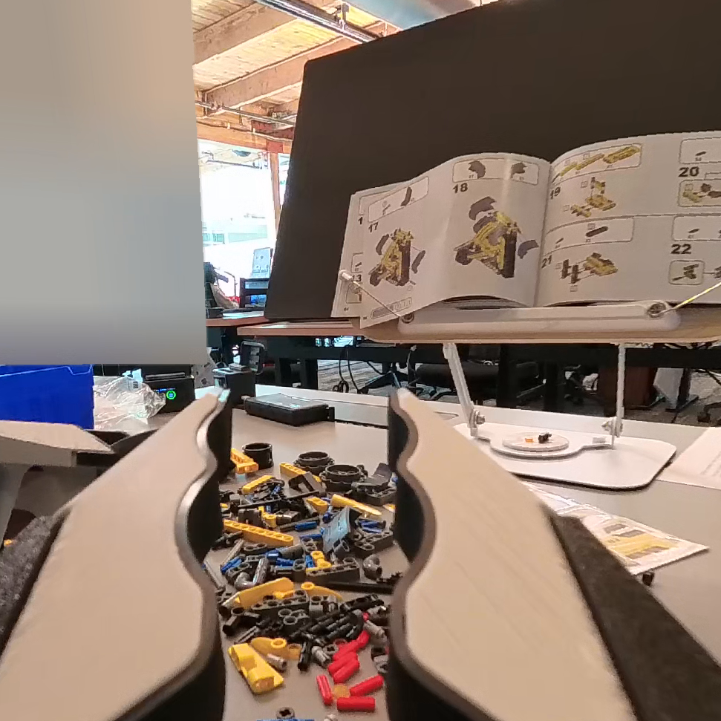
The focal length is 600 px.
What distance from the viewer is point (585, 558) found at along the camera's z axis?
0.086 m

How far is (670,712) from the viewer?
63mm

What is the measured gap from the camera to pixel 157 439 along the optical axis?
0.360 ft

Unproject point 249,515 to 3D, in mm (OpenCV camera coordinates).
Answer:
(-85, 118, 428)

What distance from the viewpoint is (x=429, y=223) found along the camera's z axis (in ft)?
1.777

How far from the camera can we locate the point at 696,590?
0.324 metres

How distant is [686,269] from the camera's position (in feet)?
1.525

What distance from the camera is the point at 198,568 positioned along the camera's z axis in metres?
0.083

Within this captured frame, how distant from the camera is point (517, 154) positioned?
0.532m

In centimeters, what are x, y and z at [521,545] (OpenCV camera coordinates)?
(2.4, 2.8, 8.7)

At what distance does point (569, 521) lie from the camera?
94 mm

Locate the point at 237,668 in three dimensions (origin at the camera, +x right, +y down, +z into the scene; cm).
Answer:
(-5.7, 14.2, 25.1)
